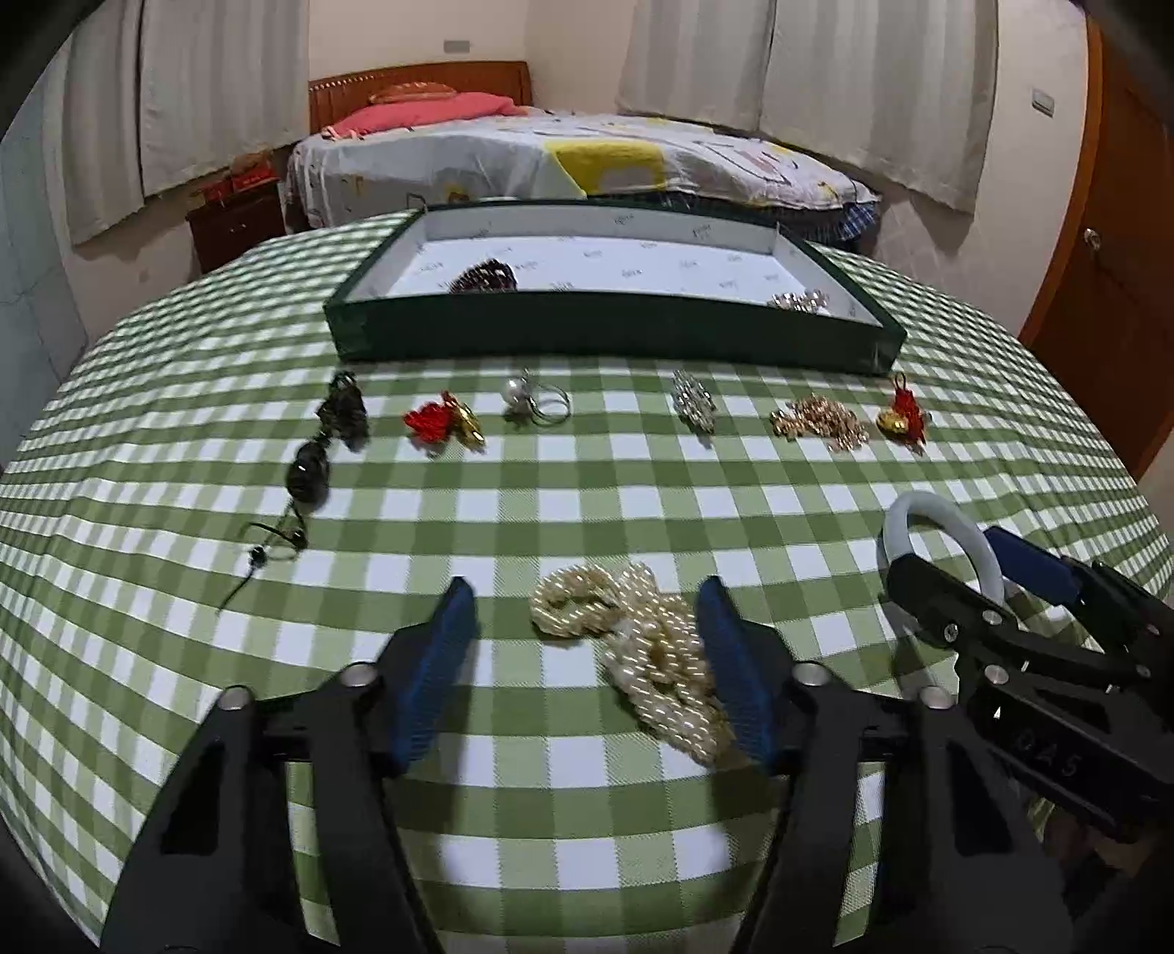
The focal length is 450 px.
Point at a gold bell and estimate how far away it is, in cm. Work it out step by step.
Location: (467, 425)
Endpoints: (456, 398), (474, 448)
Apparent size = √((474 - 456)² + (448 - 398)²) = 53 px
Actual size ≈ 2.1 cm
Distance = focal length × actual size / apparent size = 450 × 2.1 / 53 = 17.8 cm
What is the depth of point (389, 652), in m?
0.081
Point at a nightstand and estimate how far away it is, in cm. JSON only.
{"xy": [254, 216], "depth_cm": 134.8}
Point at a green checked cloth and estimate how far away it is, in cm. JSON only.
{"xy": [552, 829], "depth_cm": 8.6}
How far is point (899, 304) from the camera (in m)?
0.352
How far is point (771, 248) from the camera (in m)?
0.371
